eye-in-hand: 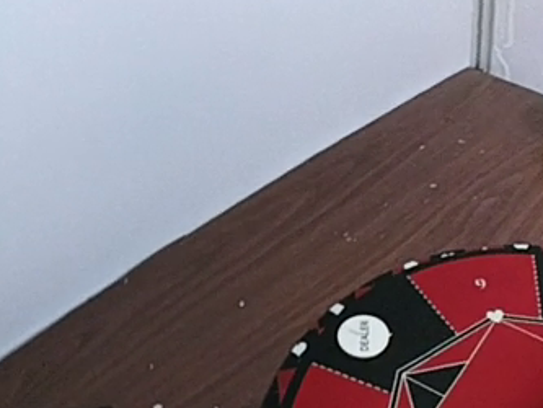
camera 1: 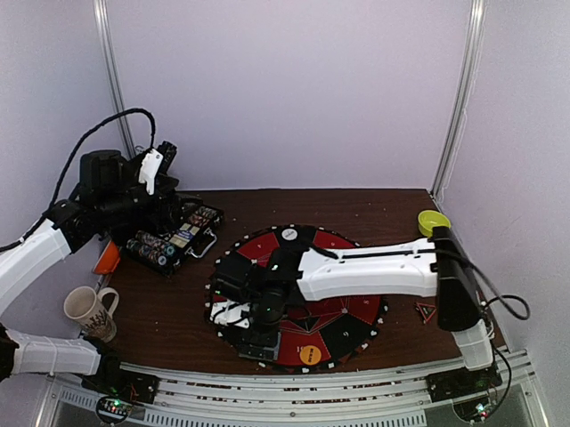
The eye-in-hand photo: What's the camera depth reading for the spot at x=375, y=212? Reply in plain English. Measured from the camera, the spot at x=375, y=212 is 62.6 cm away.
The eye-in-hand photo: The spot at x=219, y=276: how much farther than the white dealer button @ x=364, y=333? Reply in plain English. Seen from the camera, the spot at x=219, y=276 lies further off than the white dealer button @ x=364, y=333 by about 9.4 cm.
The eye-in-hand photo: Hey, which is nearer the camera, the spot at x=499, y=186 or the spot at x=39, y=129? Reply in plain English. The spot at x=499, y=186 and the spot at x=39, y=129 differ in depth, and the closer of them is the spot at x=39, y=129.
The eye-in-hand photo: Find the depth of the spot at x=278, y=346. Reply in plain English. The camera depth at the spot at x=278, y=346 is 49.7 cm.
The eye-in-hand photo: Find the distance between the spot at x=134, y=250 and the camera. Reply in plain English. From where the picture was taken, the spot at x=134, y=250 is about 61.2 cm away.
